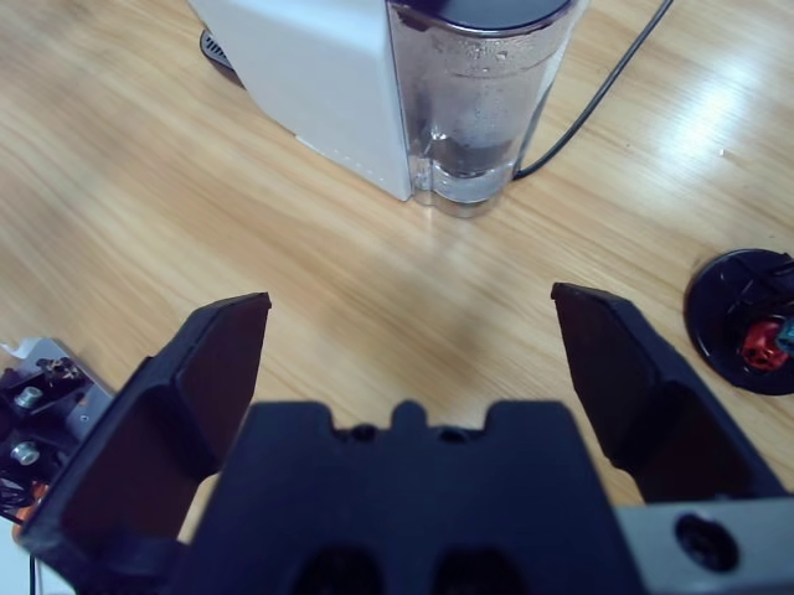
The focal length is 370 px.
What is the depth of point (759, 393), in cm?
25.6
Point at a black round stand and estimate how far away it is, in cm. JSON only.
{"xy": [742, 290], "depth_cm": 26.9}
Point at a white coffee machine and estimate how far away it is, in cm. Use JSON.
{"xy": [419, 93], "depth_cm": 19.7}
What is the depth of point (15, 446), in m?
0.25
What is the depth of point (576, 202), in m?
0.31
